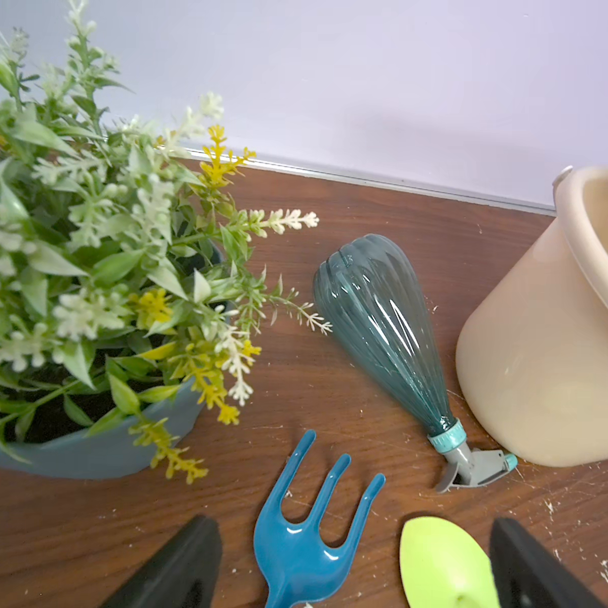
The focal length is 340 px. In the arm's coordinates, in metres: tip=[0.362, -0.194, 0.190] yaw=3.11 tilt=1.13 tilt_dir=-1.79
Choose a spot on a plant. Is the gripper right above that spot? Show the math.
Plant: pixel (51, 286)
Where the gripper would land: (259, 560)
Gap right in the image ≈ -0.091 m
Gap up in the image ≈ 0.050 m
Image right, in the arm's axes = (cos(yaw), sin(yaw)) = (cos(3.11), sin(3.11)) = (-1.000, 0.032)
Image up, in the arm's axes = (-sin(yaw), cos(yaw)) = (-0.032, -1.000)
Move = gap right × image right + gap up × image up = -0.091 × (-1.000, 0.032) + 0.050 × (-0.032, -1.000) = (0.089, -0.053) m
New position = tip + move = (0.362, -0.194) + (0.089, -0.053) = (0.451, -0.247) m
Distance to move = √(0.089² + (-0.053)²) = 0.104 m
Lined up (within 0.02 m)? 0.104 ≥ 0.02, so no
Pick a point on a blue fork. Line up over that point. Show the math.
Blue fork: pixel (304, 566)
Where the gripper would land: (259, 560)
Gap right in the image ≈ 0.030 m
Gap up in the image ≈ -0.003 m
Image right, in the arm's axes = (cos(yaw), sin(yaw)) = (cos(3.11), sin(3.11)) = (-1.000, 0.032)
Image up, in the arm's axes = (-sin(yaw), cos(yaw)) = (-0.032, -1.000)
Move = gap right × image right + gap up × image up = 0.030 × (-1.000, 0.032) + (-0.003) × (-0.032, -1.000) = (-0.030, 0.004) m
New position = tip + move = (0.362, -0.194) + (-0.030, 0.004) = (0.332, -0.190) m
Distance to move = √((-0.030)² + 0.004²) = 0.030 m
Already lined up (within 0.02 m)? 0.030 ≥ 0.02, so no
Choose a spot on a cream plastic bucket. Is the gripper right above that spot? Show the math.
Cream plastic bucket: pixel (581, 381)
Where the gripper would land: (259, 560)
Gap right in the image ≈ 0.179 m
Gap up in the image ≈ 0.090 m
Image right, in the arm's axes = (cos(yaw), sin(yaw)) = (cos(3.11), sin(3.11)) = (-1.000, 0.032)
Image up, in the arm's axes = (-sin(yaw), cos(yaw)) = (-0.032, -1.000)
Move = gap right × image right + gap up × image up = 0.179 × (-1.000, 0.032) + 0.090 × (-0.032, -1.000) = (-0.182, -0.084) m
New position = tip + move = (0.362, -0.194) + (-0.182, -0.084) = (0.180, -0.278) m
Distance to move = √((-0.182)² + (-0.084)²) = 0.200 m
Lined up (within 0.02 m)? 0.200 ≥ 0.02, so no
